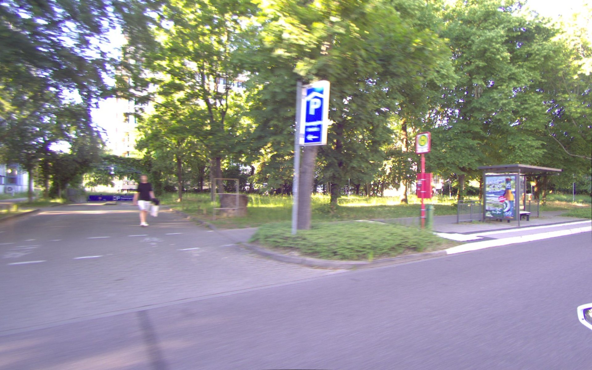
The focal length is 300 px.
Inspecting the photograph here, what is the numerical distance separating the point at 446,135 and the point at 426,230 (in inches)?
483

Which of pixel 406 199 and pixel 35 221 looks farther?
pixel 406 199

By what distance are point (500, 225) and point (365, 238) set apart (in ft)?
24.3

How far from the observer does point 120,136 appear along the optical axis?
251 feet

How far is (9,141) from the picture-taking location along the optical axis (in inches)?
871

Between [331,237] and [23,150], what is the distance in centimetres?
2432

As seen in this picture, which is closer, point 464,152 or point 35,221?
point 35,221

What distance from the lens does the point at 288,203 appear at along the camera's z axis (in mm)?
20323

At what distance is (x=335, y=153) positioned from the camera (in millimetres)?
14063

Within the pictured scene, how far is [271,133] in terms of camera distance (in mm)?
11181

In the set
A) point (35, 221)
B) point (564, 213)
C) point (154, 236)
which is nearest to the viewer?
point (154, 236)

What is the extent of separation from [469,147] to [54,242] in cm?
2042

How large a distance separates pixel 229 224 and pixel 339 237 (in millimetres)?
5204

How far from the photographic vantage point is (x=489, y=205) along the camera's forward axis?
13473 millimetres

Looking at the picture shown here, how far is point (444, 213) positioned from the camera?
614 inches

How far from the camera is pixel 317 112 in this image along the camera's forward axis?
650 centimetres

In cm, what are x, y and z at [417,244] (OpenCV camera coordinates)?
(296, 137, 758)

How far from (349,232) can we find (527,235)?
6.96 meters

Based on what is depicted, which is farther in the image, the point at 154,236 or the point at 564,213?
the point at 564,213

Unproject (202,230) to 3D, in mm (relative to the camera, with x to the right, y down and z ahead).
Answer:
(-3018, 1299, 9522)

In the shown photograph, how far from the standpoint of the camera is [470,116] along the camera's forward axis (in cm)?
1807

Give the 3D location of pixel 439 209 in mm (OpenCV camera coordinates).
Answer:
(8183, 1219, 17580)

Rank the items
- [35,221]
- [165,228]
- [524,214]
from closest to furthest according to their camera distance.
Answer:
[165,228], [35,221], [524,214]
